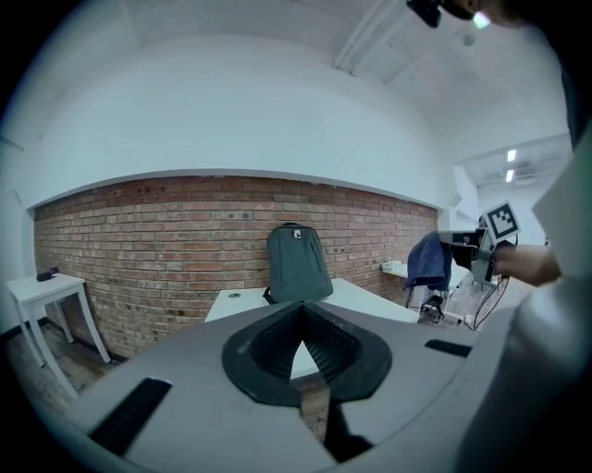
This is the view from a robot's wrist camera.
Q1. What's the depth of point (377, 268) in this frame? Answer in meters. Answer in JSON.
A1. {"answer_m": 1.096}

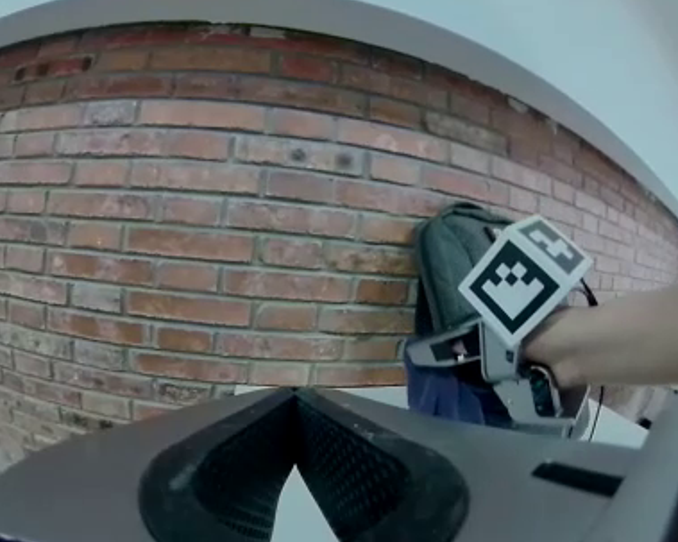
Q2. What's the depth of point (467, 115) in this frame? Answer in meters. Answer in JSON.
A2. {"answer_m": 0.535}

